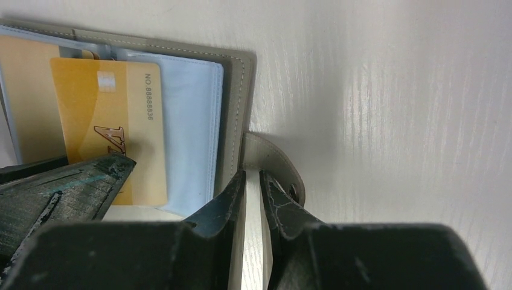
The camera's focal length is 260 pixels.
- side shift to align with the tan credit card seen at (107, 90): left 7.7 cm
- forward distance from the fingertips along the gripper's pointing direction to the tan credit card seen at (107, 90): 3.0 cm
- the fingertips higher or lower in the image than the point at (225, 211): higher
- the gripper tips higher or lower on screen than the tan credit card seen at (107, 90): lower
